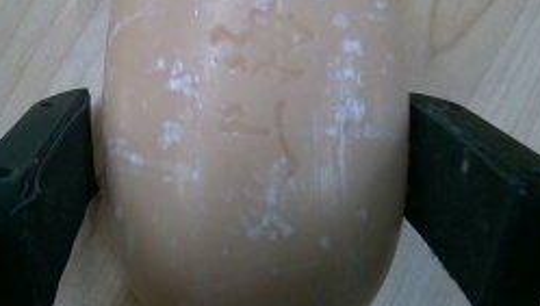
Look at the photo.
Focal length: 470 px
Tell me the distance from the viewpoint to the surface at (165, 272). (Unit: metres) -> 0.072 m
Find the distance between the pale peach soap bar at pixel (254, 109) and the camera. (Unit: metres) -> 0.070 m
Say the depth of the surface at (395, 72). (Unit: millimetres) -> 78 mm
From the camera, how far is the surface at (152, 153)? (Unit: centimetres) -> 7.0 cm
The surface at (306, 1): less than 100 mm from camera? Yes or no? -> yes
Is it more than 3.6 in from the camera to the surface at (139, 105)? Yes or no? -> no
